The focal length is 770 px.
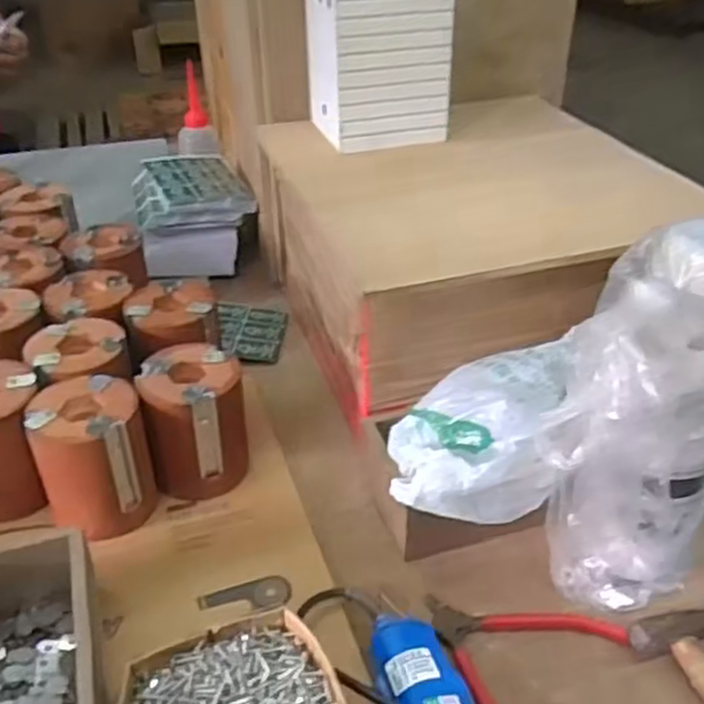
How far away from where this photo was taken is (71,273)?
72.0cm

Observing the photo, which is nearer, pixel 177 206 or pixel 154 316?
pixel 154 316

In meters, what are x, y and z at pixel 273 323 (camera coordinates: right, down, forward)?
(-0.085, -0.031, 0.837)

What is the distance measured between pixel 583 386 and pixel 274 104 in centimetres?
46.5

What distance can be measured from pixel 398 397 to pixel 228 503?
16.1 cm

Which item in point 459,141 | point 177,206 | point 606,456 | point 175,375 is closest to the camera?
point 606,456

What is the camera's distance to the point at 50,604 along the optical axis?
20.31 inches

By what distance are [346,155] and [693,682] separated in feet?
1.618

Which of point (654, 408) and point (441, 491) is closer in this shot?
point (654, 408)

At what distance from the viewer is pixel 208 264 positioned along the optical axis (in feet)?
2.957

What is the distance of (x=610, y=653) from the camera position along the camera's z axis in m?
0.511

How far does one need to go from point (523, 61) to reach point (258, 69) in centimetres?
29.0

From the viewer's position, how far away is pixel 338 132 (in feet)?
2.328

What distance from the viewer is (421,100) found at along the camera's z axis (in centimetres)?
70.5

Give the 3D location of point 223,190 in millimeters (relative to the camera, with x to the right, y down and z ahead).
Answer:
(-148, -187, 897)

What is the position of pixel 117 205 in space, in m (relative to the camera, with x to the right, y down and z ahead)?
(-0.335, -0.210, 1.112)

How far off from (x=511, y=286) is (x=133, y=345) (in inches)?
12.38

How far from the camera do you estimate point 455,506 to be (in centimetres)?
51.7

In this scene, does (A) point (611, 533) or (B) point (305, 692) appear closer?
(B) point (305, 692)

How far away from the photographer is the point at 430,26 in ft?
2.222

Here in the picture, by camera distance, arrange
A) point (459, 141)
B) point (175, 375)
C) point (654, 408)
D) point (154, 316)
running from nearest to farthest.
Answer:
point (654, 408) < point (175, 375) < point (154, 316) < point (459, 141)

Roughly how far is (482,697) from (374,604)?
91mm

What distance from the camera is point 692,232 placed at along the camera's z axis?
0.440 metres
